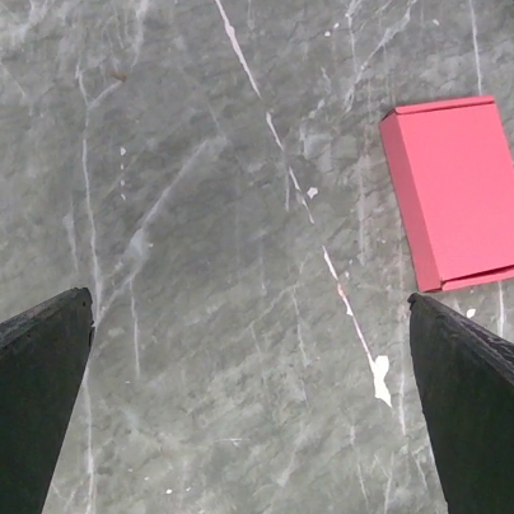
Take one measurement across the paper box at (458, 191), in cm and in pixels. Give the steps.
Physical size ≈ 13.0 cm
Edges: (436, 101), (482, 283)
Apparent size = √((482 - 436)² + (283 - 101)²) = 188 px
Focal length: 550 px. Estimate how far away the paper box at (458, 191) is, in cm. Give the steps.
Distance = focal length × physical size / apparent size = 550 × 13.0 / 188 = 38.0 cm
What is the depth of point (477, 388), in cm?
9.9
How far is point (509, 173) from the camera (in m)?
0.389
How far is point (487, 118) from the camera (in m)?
0.393
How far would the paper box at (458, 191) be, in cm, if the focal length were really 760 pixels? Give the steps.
Distance = focal length × physical size / apparent size = 760 × 13.0 / 188 = 52.6 cm
